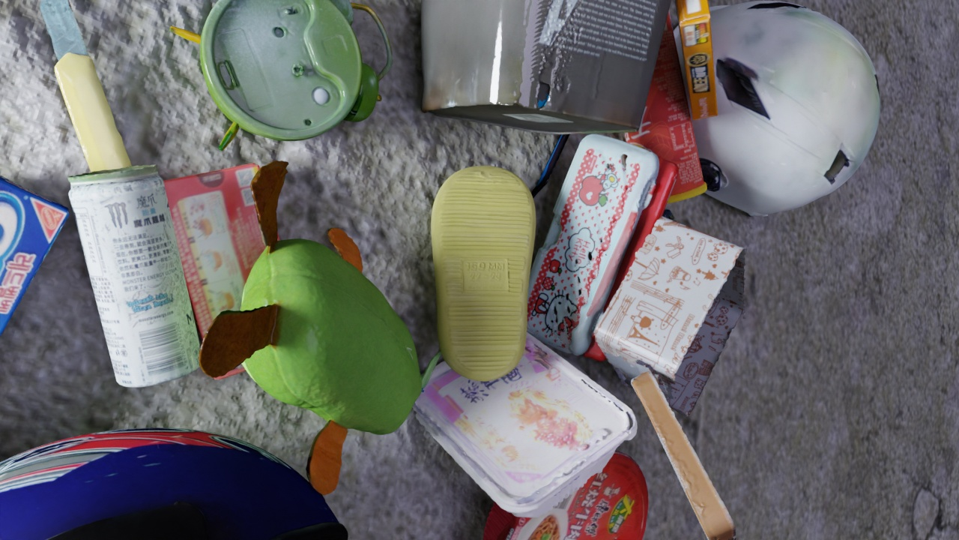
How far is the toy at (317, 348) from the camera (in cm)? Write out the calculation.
Opposite edges: (252, 182), (431, 372)
True span across the view ~ 19.1 cm
Span in pixels = sqrt((431 - 252)**2 + (372 - 182)**2) = 261 px
Focal length ~ 690 px
Distance = focal length * true span / span in pixels = 690 * 19.1 / 261 = 50.5 cm
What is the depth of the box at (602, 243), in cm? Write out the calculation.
Opposite edges: (629, 143), (546, 344)
True span across the view ~ 20.9 cm
Span in pixels = sqrt((629 - 546)**2 + (344 - 143)**2) = 217 px
Distance = focal length * true span / span in pixels = 690 * 20.9 / 217 = 66.5 cm
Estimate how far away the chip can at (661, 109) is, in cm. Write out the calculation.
Opposite edges: (667, 16), (705, 192)
True span across the view ~ 18.2 cm
Span in pixels = sqrt((705 - 667)**2 + (192 - 16)**2) = 180 px
Distance = focal length * true span / span in pixels = 690 * 18.2 / 180 = 69.8 cm
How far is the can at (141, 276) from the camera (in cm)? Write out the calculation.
Opposite edges: (112, 169), (159, 382)
True span across the view ~ 15.0 cm
Span in pixels = sqrt((159 - 112)**2 + (382 - 169)**2) = 218 px
Distance = focal length * true span / span in pixels = 690 * 15.0 / 218 = 47.5 cm
